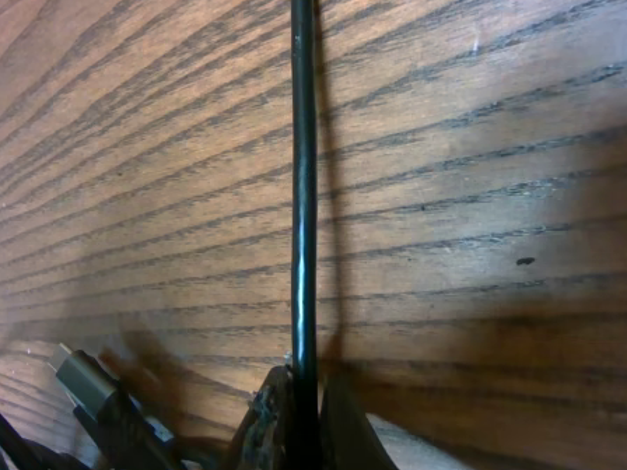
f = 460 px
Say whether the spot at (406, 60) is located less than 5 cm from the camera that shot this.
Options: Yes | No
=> No
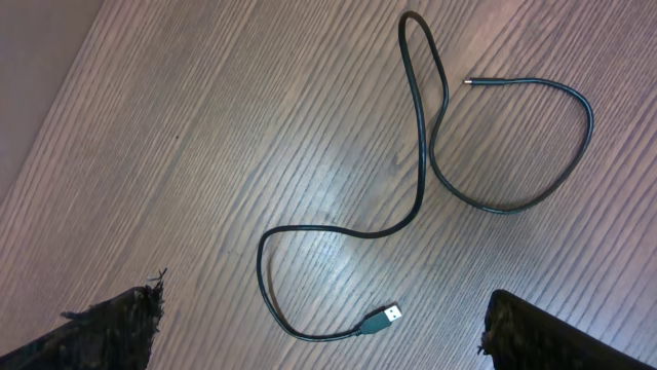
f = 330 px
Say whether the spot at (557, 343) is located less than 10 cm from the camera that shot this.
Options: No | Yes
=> Yes
